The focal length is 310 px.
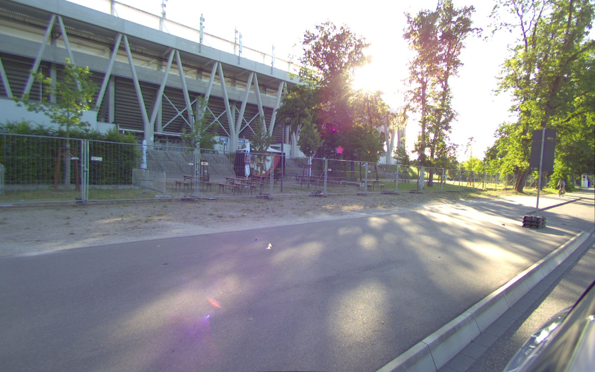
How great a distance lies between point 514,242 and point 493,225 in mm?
2751

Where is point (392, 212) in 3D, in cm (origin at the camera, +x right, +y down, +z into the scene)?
(369, 106, 1144)

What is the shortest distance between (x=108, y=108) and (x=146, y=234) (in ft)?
187

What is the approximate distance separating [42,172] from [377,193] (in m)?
17.3

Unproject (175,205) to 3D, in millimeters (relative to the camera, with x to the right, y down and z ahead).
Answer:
(-3937, 733, 10239)

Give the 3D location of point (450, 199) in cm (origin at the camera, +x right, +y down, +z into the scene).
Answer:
(888, 95, 1739)

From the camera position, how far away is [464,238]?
7021mm

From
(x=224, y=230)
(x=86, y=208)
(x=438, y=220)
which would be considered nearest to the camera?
(x=224, y=230)

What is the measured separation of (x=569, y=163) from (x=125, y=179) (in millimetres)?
56466

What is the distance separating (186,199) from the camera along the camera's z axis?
1177cm

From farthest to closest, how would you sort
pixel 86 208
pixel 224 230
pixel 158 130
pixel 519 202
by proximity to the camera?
pixel 158 130 → pixel 519 202 → pixel 86 208 → pixel 224 230

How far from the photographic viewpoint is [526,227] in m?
8.95

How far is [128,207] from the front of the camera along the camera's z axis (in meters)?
9.33

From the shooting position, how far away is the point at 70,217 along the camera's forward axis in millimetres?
7230

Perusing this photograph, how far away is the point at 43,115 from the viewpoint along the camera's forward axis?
47.4 ft

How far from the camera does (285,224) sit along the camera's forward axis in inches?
311

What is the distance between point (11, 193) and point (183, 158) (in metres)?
38.1

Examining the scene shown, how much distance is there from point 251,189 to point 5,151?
1097cm

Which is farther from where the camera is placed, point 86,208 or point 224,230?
point 86,208

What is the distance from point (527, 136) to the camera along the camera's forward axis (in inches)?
1276

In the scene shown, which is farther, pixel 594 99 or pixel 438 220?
pixel 594 99

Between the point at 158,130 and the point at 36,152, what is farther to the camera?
the point at 158,130

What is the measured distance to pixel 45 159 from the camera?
13.5m
